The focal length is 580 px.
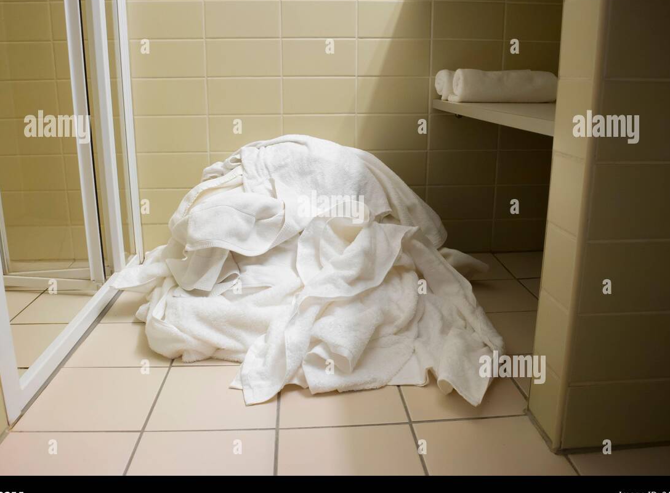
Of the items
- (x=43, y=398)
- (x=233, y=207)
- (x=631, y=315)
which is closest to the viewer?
(x=631, y=315)

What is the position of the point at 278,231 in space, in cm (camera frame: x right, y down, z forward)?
(-15, -4, 158)

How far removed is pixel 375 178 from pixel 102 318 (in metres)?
0.88

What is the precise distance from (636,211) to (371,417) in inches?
24.0

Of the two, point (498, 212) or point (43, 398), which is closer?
point (43, 398)

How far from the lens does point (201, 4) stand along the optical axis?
1.83 metres

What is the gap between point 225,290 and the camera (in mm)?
1484

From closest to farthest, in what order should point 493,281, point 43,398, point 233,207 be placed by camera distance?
point 43,398
point 233,207
point 493,281

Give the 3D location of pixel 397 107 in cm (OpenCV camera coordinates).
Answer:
(21, -47, 197)

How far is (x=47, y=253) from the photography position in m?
1.68

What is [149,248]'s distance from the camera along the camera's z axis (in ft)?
6.69

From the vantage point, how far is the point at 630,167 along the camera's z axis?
0.92 m

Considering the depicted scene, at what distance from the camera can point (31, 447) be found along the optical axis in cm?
106

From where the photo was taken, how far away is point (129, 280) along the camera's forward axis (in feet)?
5.15

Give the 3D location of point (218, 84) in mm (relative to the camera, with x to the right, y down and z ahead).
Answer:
(-382, -530, 1900)

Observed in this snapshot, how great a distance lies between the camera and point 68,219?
1661 millimetres

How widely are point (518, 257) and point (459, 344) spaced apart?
90 cm

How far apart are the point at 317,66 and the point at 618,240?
1.22m

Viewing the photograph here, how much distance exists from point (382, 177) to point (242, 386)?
0.79 m

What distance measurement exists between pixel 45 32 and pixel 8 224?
519 millimetres

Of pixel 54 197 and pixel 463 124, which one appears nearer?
pixel 54 197

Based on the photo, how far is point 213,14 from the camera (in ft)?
6.03

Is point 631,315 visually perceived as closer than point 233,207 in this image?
Yes
